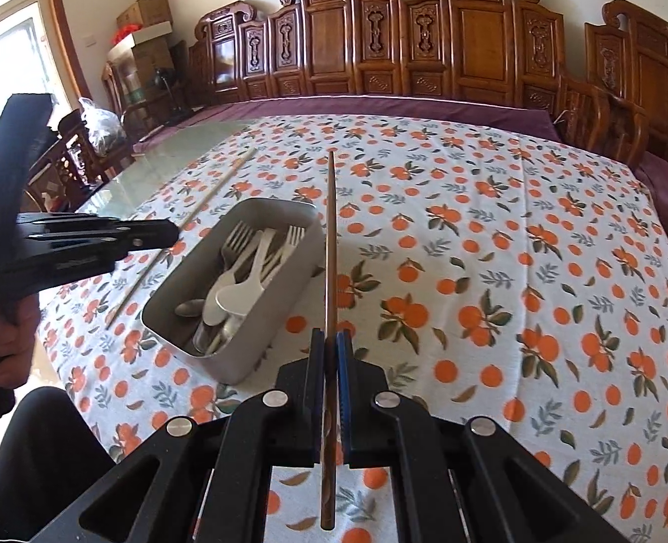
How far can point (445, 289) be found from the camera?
298 millimetres

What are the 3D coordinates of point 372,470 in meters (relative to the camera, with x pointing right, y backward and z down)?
(0.029, -0.193, 0.148)

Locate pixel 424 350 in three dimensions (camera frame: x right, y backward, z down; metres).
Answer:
(0.080, -0.257, 0.070)

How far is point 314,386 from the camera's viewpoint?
0.09 meters

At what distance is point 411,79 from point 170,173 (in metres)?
1.03

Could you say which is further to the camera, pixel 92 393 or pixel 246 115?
pixel 246 115

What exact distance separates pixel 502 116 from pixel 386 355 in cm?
103.4

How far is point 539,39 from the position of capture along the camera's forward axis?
2.379 feet

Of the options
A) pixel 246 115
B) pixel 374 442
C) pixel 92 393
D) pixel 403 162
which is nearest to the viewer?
pixel 374 442

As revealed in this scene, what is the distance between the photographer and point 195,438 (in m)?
0.06

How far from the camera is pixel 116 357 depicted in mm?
295

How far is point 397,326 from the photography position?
11.02 inches

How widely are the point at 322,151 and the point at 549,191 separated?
41.8cm

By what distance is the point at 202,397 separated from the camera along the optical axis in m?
0.25

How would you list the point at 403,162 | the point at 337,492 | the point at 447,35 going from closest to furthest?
the point at 337,492, the point at 403,162, the point at 447,35

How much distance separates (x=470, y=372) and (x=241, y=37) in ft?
6.20

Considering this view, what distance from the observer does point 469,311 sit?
0.28 metres

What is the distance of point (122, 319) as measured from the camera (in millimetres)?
337

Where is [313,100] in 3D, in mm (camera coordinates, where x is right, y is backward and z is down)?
(-90, -1237, -774)

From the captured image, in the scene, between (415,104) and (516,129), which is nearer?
(516,129)

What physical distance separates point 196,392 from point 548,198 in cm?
52.2

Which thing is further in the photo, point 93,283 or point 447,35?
point 447,35

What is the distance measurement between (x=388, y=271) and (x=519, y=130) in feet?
2.72
